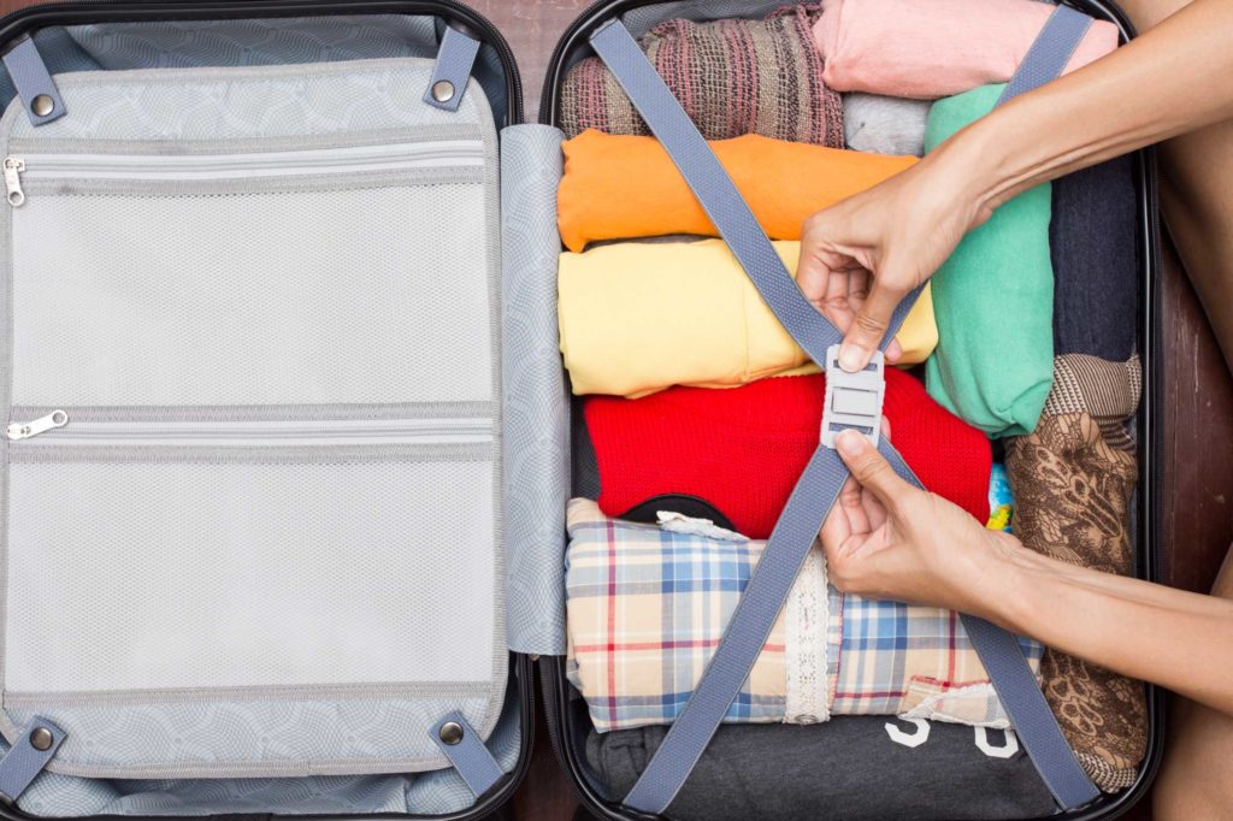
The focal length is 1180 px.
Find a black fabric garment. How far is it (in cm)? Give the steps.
Pixel: (1095, 263)
Edge pixels: (1095, 166), (1095, 354)
Size in pixels = 354 - 166 = 188 px
Actual size ≈ 10.8 cm
Depth = focal length * actual size / size in pixels = 1180 * 10.8 / 188 = 67.8 cm
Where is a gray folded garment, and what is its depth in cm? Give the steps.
Pixel: (835, 772)
Edge pixels: (591, 765), (1042, 783)
Size in pixels = sqrt((1042 - 591)^2 + (783 - 765)^2) = 451 px
Actual size ≈ 25.7 cm
Depth = focal length * actual size / size in pixels = 1180 * 25.7 / 451 = 67.2 cm
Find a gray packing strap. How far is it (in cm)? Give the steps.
Pixel: (813, 477)
Edge pixels: (615, 21), (1066, 804)
Size in pixels = sqrt((1066 - 615)^2 + (804 - 21)^2) = 904 px
Actual size ≈ 50.1 cm
Depth = focal length * actual size / size in pixels = 1180 * 50.1 / 904 = 65.4 cm
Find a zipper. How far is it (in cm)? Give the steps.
Pixel: (248, 432)
Edge pixels: (7, 432), (493, 432)
Size in pixels = 493 - 7 = 486 px
Actual size ≈ 27.9 cm
Depth = focal length * actual size / size in pixels = 1180 * 27.9 / 486 = 67.7 cm
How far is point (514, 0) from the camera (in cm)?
80.9
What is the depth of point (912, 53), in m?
0.669
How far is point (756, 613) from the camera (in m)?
0.649
